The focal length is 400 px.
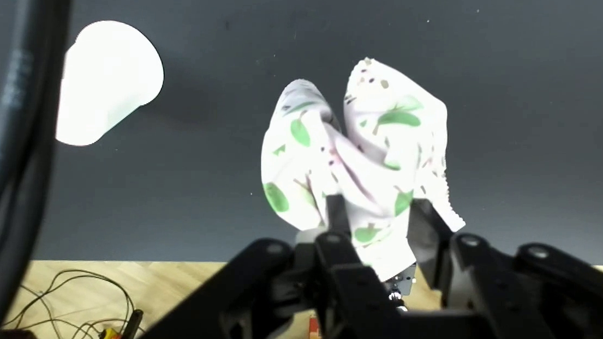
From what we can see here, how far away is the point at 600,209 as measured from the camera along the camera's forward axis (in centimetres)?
51.2

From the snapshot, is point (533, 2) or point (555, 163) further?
point (555, 163)

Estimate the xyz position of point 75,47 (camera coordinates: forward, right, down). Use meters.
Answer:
(0.398, -0.222, -0.120)

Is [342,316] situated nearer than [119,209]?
Yes

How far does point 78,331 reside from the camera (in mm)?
2054

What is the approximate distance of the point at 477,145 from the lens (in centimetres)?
46.3

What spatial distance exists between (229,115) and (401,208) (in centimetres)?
32.7

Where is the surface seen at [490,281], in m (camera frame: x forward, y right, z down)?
(0.098, 0.047, 0.028)

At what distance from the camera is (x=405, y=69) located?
1.359 feet

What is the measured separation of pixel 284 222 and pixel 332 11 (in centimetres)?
28.0

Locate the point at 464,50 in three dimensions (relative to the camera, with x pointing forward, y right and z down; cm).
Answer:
(40.1, 16.3, -11.9)

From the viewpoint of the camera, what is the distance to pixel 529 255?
4.62 inches

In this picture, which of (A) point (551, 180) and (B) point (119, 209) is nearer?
(A) point (551, 180)

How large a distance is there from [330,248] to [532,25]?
376mm

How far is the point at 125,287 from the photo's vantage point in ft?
6.129

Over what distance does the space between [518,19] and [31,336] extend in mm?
2446

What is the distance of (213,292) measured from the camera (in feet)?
0.325

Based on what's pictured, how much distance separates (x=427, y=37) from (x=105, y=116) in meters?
0.305

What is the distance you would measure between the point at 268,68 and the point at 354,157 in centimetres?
28.2

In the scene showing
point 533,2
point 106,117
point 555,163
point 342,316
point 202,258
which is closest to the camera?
point 342,316

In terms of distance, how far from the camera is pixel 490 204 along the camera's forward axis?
0.513m

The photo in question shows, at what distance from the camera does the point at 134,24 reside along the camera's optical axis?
1.306 feet

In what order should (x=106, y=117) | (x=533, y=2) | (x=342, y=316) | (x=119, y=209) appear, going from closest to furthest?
(x=342, y=316)
(x=106, y=117)
(x=533, y=2)
(x=119, y=209)
